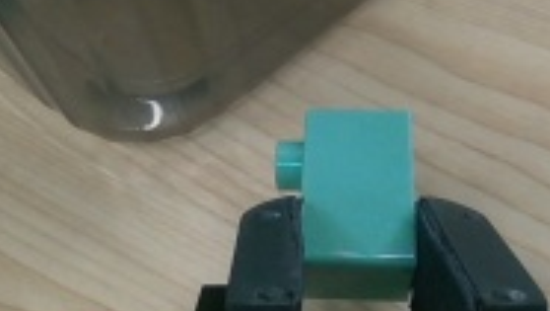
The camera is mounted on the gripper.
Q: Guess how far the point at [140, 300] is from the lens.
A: about 0.133 m
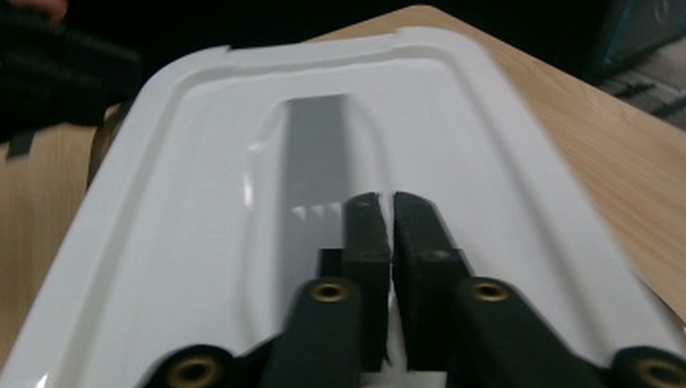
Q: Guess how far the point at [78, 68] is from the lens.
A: about 0.229 m
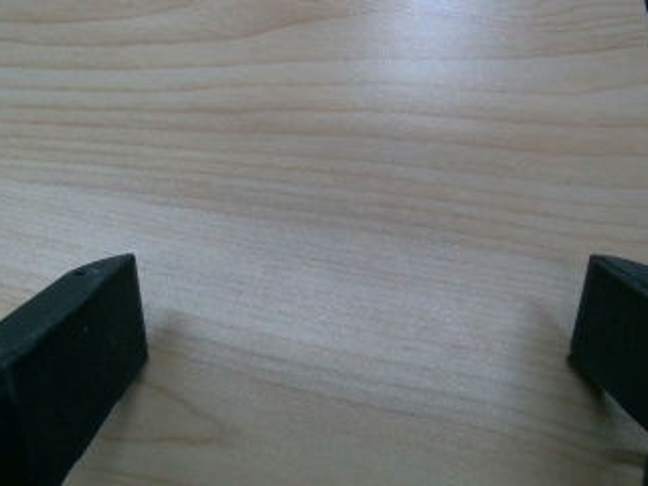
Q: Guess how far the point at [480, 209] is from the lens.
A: about 0.118 m
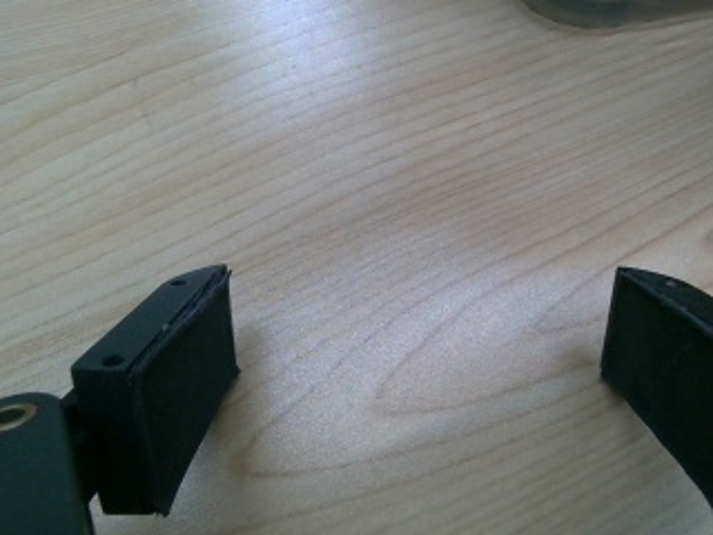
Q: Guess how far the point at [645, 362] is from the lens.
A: about 0.077 m
